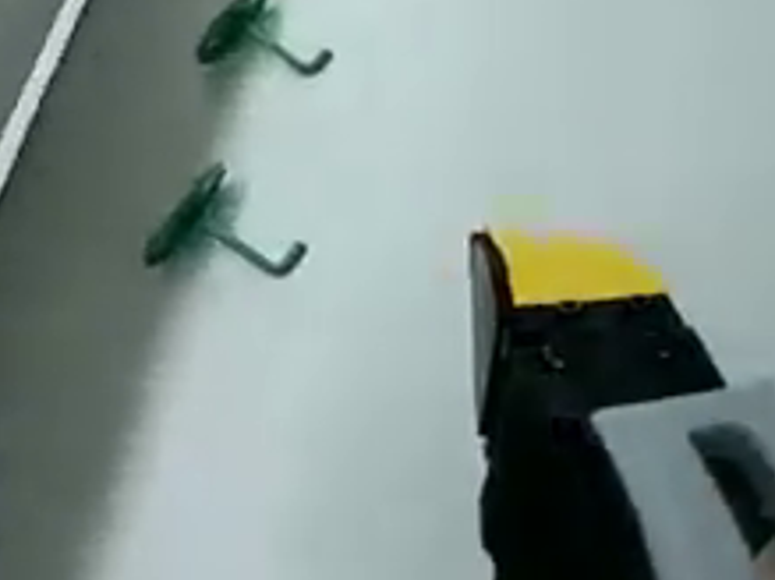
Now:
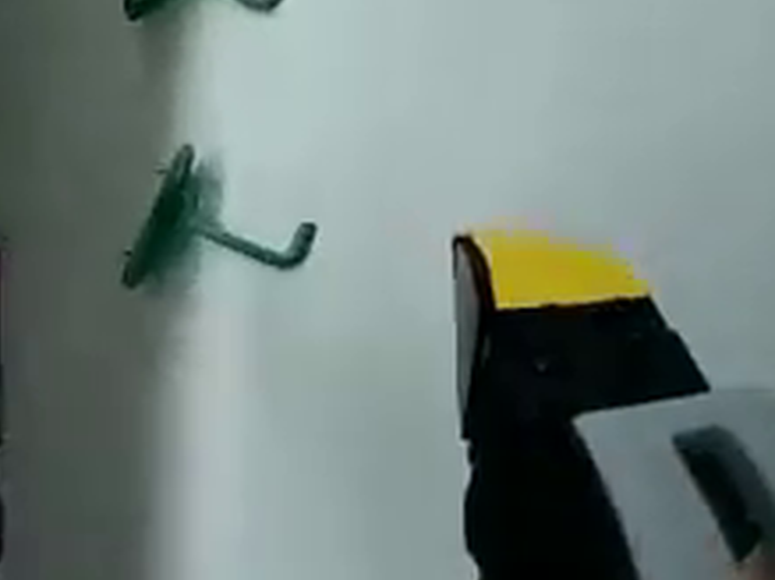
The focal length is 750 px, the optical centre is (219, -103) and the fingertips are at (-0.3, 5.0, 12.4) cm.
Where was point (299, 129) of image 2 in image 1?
[317, 167]
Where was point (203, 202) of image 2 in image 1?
[223, 211]
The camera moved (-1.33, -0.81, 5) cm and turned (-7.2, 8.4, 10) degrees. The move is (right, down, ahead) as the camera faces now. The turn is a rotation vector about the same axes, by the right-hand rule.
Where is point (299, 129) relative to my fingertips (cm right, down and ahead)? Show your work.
Same point in image 1: (317, 167)
Lens distortion: too large to triangulate
Depth ≈ 20.8 cm
Right of the camera ≈ 2.3 cm
Down from the camera ≈ 6.7 cm
From the fingertips = (right, down, depth) − fingertips = (2.3, 6.7, 20.8) − (-0.3, 5.0, 12.4) = (2.6, 1.7, 8.4) cm
If I closed now, would that point be between the fingertips? no
